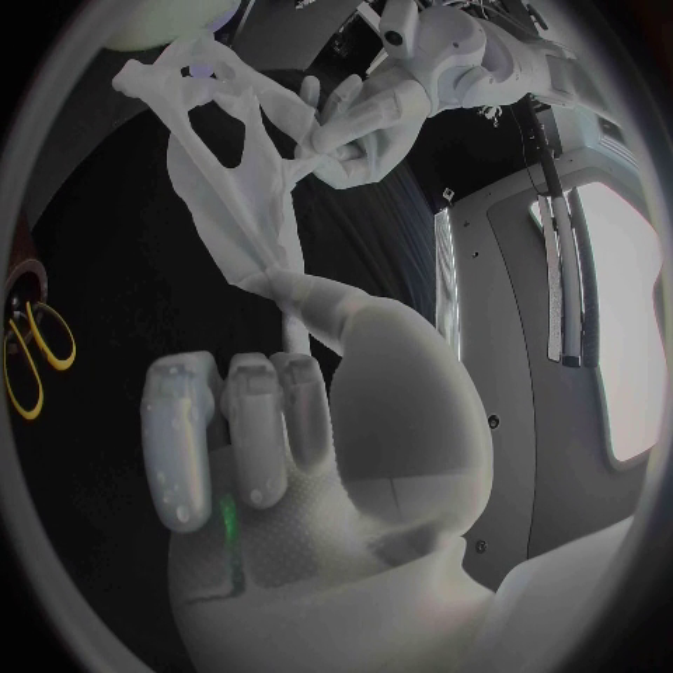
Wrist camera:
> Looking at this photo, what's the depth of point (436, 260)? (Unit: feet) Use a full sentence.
Point (436, 260) sits 6.7ft from the camera.
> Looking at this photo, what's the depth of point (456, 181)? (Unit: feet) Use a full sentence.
Point (456, 181) sits 6.4ft from the camera.
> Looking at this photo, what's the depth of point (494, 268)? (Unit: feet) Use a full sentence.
Point (494, 268) sits 4.5ft from the camera.
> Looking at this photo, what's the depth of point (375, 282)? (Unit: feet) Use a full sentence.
Point (375, 282) sits 3.4ft from the camera.
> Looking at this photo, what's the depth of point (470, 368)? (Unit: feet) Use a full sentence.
Point (470, 368) sits 4.1ft from the camera.
